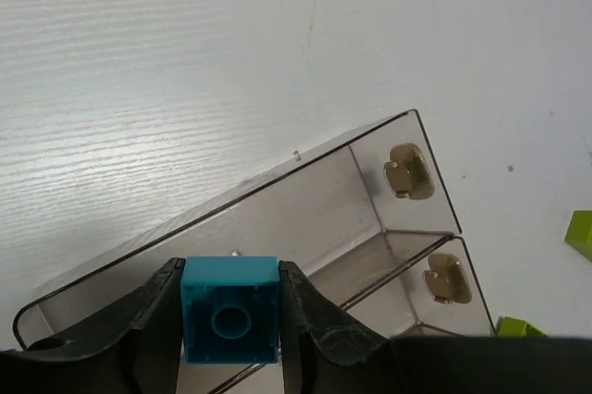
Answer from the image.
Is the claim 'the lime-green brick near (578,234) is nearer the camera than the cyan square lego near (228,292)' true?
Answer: no
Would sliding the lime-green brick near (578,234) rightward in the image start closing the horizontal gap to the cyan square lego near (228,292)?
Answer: no
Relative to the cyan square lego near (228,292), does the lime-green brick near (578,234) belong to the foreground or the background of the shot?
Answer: the background
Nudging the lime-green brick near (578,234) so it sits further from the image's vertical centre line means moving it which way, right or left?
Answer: right
